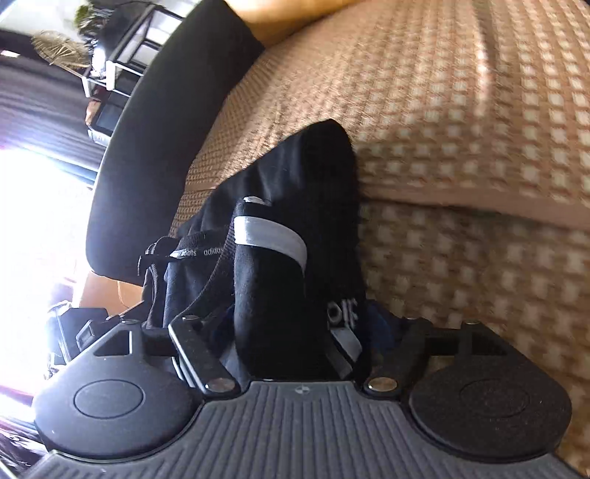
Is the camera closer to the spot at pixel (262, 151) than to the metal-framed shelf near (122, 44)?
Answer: Yes
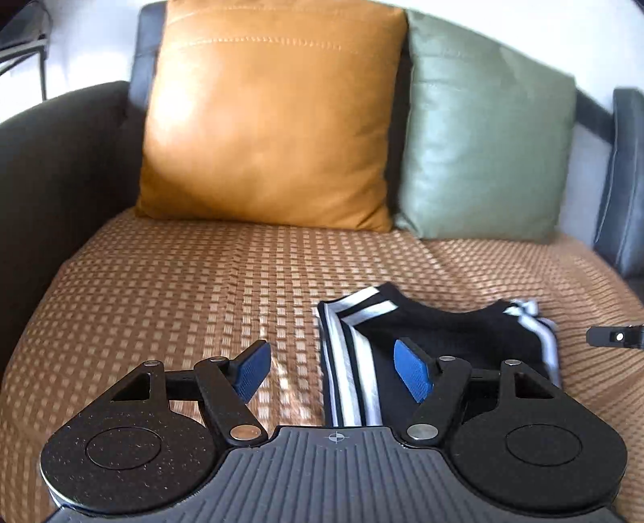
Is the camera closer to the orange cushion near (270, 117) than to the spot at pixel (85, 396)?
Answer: No
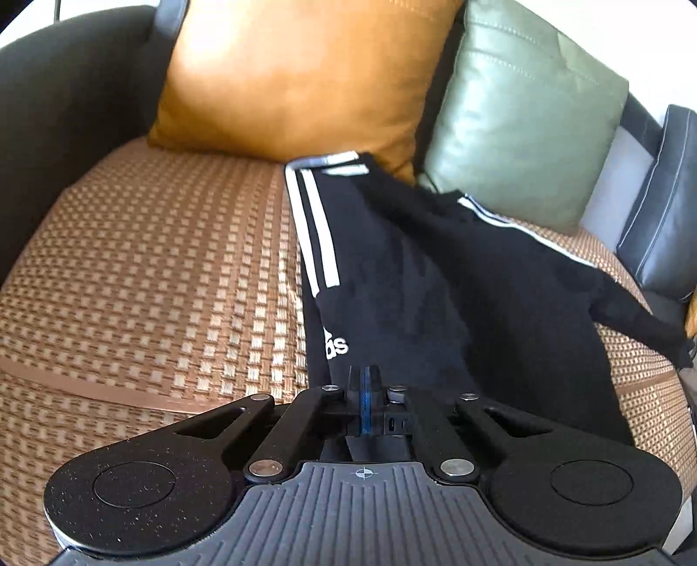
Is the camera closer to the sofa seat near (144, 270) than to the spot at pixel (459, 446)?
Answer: No
